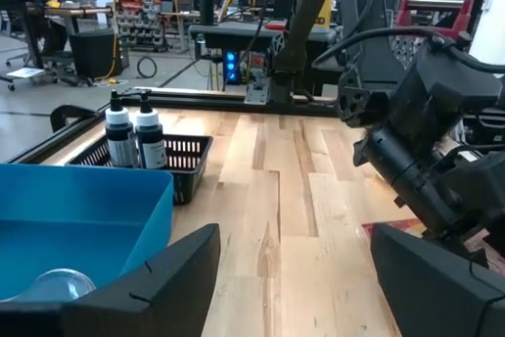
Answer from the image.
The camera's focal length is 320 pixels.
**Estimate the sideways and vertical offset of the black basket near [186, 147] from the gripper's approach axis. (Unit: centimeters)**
Left by 13cm, down by 6cm.

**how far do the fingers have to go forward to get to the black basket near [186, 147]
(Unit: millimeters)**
347mm.

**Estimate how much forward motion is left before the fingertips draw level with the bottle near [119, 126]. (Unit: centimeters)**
30cm.

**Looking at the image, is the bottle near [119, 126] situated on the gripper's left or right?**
Left.

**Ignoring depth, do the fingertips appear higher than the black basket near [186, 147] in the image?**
No.

